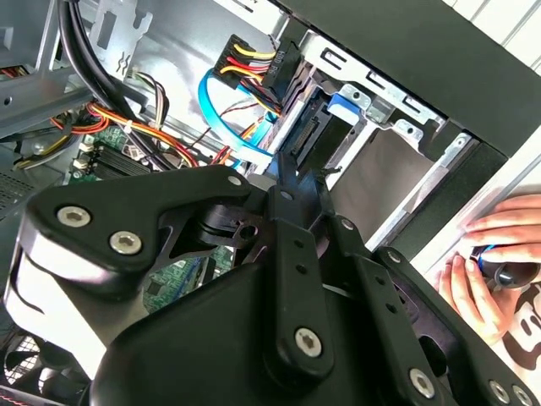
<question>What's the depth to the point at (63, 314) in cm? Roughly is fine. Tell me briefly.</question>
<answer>Around 7 centimetres.</answer>
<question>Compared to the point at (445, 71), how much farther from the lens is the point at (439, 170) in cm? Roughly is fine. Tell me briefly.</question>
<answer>Around 3 centimetres deeper.</answer>
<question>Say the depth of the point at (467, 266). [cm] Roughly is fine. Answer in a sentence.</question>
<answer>I'd estimate 38 centimetres.</answer>
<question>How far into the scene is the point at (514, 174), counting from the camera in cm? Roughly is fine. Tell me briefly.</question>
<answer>Looks like 36 centimetres.</answer>
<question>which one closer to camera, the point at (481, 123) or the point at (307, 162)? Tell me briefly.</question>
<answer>The point at (481, 123), it seems.</answer>
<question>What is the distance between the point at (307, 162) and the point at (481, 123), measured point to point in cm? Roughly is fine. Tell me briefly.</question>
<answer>About 9 centimetres, straight-line.</answer>
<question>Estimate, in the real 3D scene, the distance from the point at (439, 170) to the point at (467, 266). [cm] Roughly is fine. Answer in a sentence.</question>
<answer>I'd say 26 centimetres.</answer>
